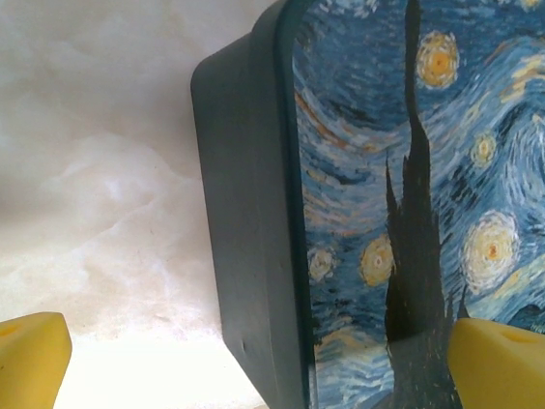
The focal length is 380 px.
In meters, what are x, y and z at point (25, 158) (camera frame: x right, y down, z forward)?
(-0.079, -0.015, 0.117)

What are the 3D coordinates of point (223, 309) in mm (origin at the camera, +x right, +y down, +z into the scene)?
(-19, 41, 149)

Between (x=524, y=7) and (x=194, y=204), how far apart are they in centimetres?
11.5

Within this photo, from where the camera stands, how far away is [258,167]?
0.286ft

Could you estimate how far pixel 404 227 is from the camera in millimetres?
90

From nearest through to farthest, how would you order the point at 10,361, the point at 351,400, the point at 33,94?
the point at 10,361, the point at 351,400, the point at 33,94

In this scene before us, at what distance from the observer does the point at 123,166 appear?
0.130 m

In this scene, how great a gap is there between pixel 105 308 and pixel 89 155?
5.6cm

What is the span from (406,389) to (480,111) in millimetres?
73

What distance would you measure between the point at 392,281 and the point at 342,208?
24 mm

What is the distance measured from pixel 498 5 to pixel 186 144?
101 mm

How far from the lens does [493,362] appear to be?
81 mm

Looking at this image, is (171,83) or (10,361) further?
(171,83)

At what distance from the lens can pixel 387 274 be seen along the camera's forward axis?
9.0 cm

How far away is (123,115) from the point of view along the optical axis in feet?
0.418

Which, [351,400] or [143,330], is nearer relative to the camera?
[351,400]

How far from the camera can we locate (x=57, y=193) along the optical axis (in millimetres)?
122

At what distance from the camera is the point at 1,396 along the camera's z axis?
0.229 feet

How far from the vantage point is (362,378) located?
0.093 meters

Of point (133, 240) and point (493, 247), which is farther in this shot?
point (133, 240)

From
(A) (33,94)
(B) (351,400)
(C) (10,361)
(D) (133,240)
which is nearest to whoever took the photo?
(C) (10,361)

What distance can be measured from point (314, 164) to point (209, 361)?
0.115 m

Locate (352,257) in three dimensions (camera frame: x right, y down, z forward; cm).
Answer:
(1.7, 1.2, 8.5)
